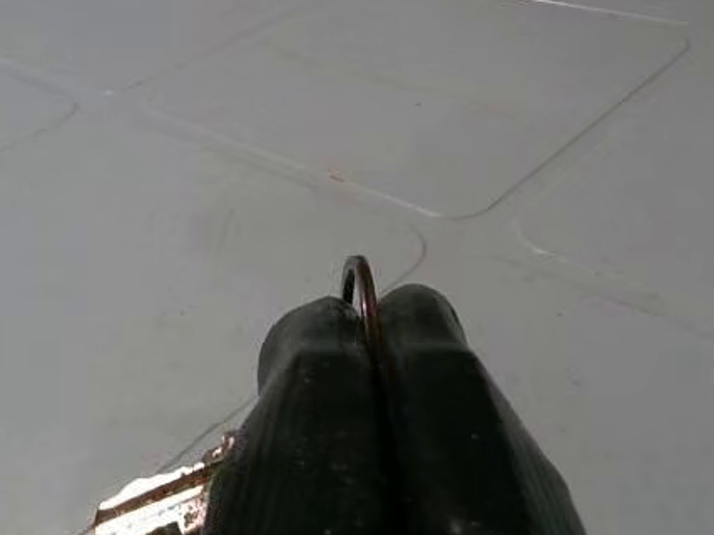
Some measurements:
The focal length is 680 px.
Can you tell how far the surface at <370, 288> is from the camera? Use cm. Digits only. 12.1
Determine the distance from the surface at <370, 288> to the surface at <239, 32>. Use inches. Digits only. 5.3
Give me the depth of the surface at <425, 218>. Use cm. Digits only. 14.4
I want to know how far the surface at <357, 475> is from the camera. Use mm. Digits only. 62
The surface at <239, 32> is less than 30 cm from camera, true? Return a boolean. True
